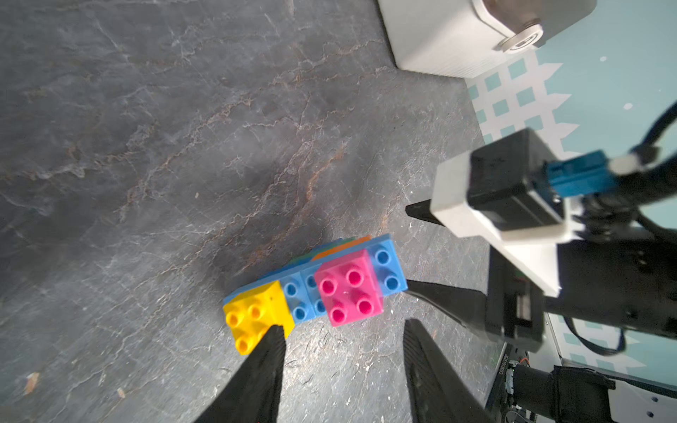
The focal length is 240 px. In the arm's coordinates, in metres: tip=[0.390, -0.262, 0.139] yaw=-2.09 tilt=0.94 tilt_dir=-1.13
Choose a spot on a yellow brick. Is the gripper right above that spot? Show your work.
Yellow brick: pixel (252, 315)
Going straight down, the gripper lands at: (341, 339)
Gap right in the image ≈ -0.012 m
Gap up in the image ≈ 0.001 m
Image right, in the arm's axes = (cos(yaw), sin(yaw)) = (cos(-2.09), sin(-2.09)) = (-0.496, -0.868)
Image up, in the arm's axes = (-sin(yaw), cos(yaw)) = (0.868, -0.496)
Move = gap right * image right + gap up * image up = -0.012 * (-0.496, -0.868) + 0.001 * (0.868, -0.496) = (0.007, 0.010) m
New position = tip + move = (0.390, -0.262) + (0.007, 0.010) = (0.397, -0.252) m
Distance to move = sqrt(0.007^2 + 0.010^2) = 0.012 m
Lined up (within 0.02 m)? 0.012 < 0.02, so yes
